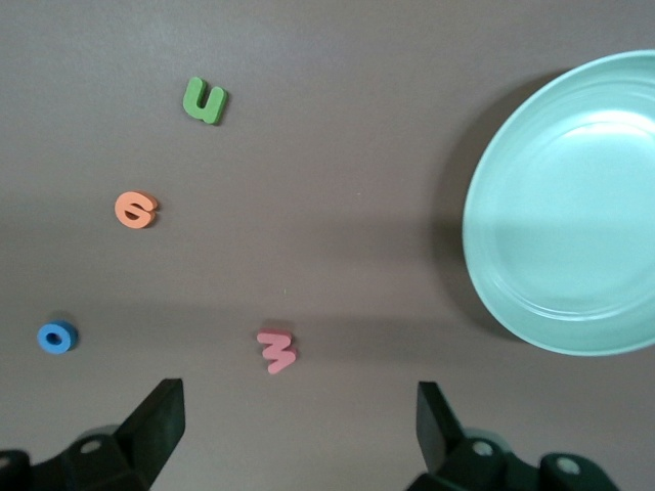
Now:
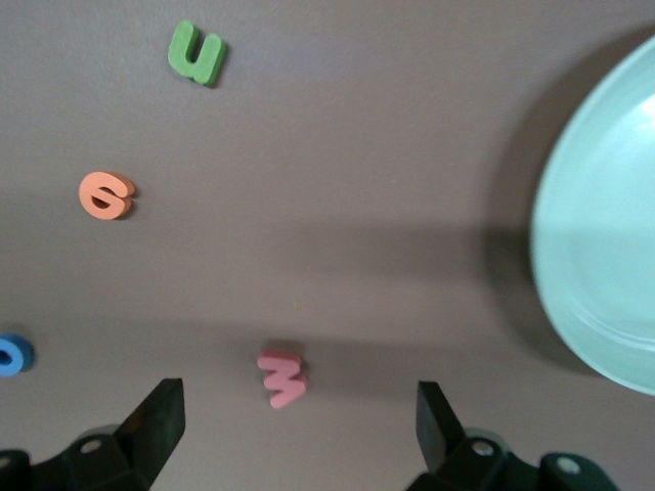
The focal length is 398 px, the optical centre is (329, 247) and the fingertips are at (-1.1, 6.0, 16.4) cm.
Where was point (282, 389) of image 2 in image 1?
[276, 358]
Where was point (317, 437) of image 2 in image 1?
[306, 396]
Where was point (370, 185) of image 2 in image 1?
[341, 196]
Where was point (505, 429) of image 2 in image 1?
[455, 386]
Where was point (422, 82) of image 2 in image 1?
[378, 118]
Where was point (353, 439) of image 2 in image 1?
[335, 397]
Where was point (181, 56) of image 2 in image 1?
[193, 103]
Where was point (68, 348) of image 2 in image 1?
[105, 330]
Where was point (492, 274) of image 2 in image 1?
[437, 261]
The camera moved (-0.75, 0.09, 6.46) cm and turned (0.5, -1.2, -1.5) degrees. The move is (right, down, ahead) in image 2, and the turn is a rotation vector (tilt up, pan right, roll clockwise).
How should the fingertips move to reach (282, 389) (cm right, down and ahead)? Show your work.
Same point in image 1: (276, 358)
Lens distortion: small
Corrected for the turn = (276, 358) rotated by (-0.5, 1.2, 1.5) degrees = (281, 360)
Disparity in y = 360 - 389 = -29 px
Pixels from centre = 360 - 247 = 113 px
Depth = (focal length * move down - pixels from centre * move ahead) / disparity = (398 * 0.09 - 113 * 6.46) / (-29) = (35.82 - 729.98) / (-29) = -694.16 / (-29) = 23.9 cm
Right of the camera = (x - centre x) * depth / focal length = (282 - 329) * 23.9 / 398 = -2.8 cm
Down from the camera = (y - centre y) * depth / focal length = (389 - 247) * 23.9 / 398 = 8.5 cm
Offset = (right, down, depth) - fingertips = (-2.8, 8.5, 23.9) - (-1.1, 6.0, 16.4) = (-1.7, 2.5, 7.5) cm
Would closing now pinch that exact spot? no
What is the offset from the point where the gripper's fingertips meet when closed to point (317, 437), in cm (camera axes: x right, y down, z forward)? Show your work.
Same point in image 1: (306, 396)
Lens distortion: small
Corrected for the turn = (306, 396) rotated by (-0.5, 1.2, 1.5) degrees = (310, 399)
Disparity in y = 399 - 437 = -38 px
Pixels from centre = 399 - 247 = 152 px
Depth = (focal length * move down - pixels from centre * move ahead) / disparity = (398 * 0.09 - 152 * 6.46) / (-38) = (35.82 - 981.92) / (-38) = -946.1 / (-38) = 24.9 cm
Right of the camera = (x - centre x) * depth / focal length = (317 - 329) * 24.9 / 398 = -0.8 cm
Down from the camera = (y - centre y) * depth / focal length = (437 - 247) * 24.9 / 398 = 11.9 cm
Offset = (right, down, depth) - fingertips = (-0.8, 11.9, 24.9) - (-1.1, 6.0, 16.4) = (0.3, 5.9, 8.5) cm
Would closing now pinch that exact spot? no
